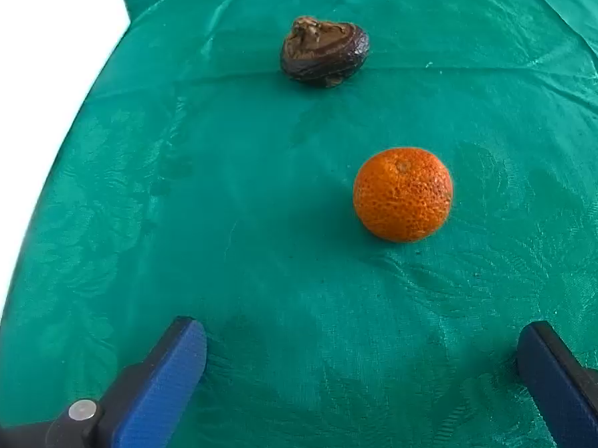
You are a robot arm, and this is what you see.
Please say whether the orange at (402, 190) is narrow enough for gripper fingers that open to 70 mm.
(A) Yes
(B) No
Answer:
(A)
is the orange at (402, 190) down or up from the dark wrinkled fruit at (320, 54) in the frame
(A) up
(B) down
Answer:
(B)
To place the orange at (402, 190) at the horizontal centre of the image, should we move it left or right?
(A) left
(B) right
Answer:
(A)
